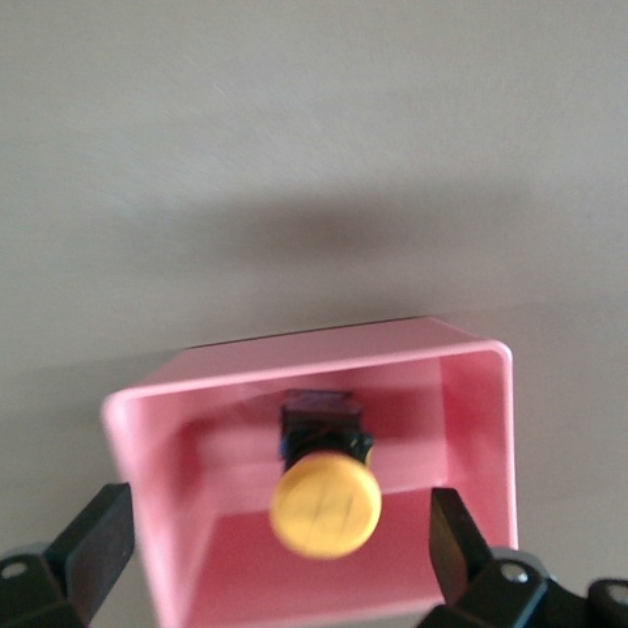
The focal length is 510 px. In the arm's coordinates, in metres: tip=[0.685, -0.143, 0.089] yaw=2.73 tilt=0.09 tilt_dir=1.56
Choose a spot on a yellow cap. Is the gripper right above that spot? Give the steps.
Yellow cap: at (326, 503)
Where the gripper would land: (287, 472)
Gap right in the image ≈ 0.013 m
Gap up in the image ≈ -0.007 m
Image right, in the arm's axes = (cos(yaw), sin(yaw)) = (cos(2.73), sin(2.73)) = (-0.916, 0.400)
Image up, in the arm's axes = (-sin(yaw), cos(yaw)) = (-0.400, -0.916)
Move = gap right · image right + gap up · image up = 0.013 · (-0.916, 0.400) + (-0.007) · (-0.400, -0.916) = (-0.009, 0.012) m
New position = tip + move = (0.685, -0.143) + (-0.009, 0.012) = (0.676, -0.131) m
Distance to move = √((-0.009)² + 0.012²) = 0.015 m
Lined up (within 0.02 m)? 0.015 < 0.02, so yes
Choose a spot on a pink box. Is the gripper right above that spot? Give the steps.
Pink box: at (474, 394)
Where the gripper would land: (287, 472)
Gap right in the image ≈ 0.082 m
Gap up in the image ≈ 0.013 m
Image right, in the arm's axes = (cos(yaw), sin(yaw)) = (cos(2.73), sin(2.73)) = (-0.916, 0.400)
Image up, in the arm's axes = (-sin(yaw), cos(yaw)) = (-0.400, -0.916)
Move = gap right · image right + gap up · image up = 0.082 · (-0.916, 0.400) + 0.013 · (-0.400, -0.916) = (-0.080, 0.021) m
New position = tip + move = (0.685, -0.143) + (-0.080, 0.021) = (0.605, -0.122) m
Distance to move = √((-0.080)² + 0.021²) = 0.083 m
Lined up (within 0.02 m)? 0.083 ≥ 0.02, so no
